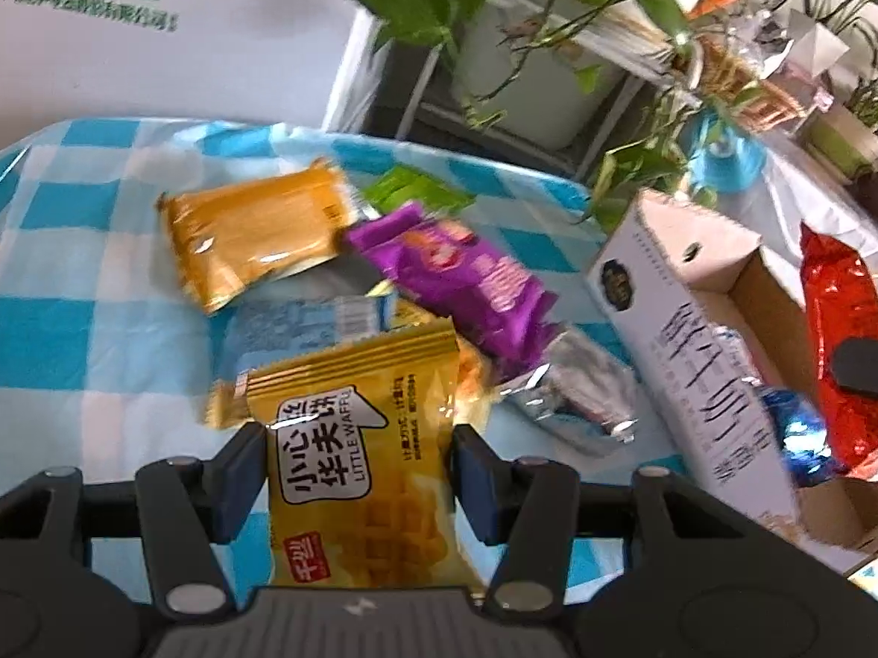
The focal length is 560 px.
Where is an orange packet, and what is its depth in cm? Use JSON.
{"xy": [255, 236], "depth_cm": 26.9}
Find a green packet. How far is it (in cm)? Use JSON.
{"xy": [419, 188], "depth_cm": 41.4}
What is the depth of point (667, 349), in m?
0.316
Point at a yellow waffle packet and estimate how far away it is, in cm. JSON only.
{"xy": [359, 445], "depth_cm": 12.6}
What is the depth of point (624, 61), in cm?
39.8
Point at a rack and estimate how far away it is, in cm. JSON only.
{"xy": [615, 109], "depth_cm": 62.6}
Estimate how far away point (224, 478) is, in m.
0.104
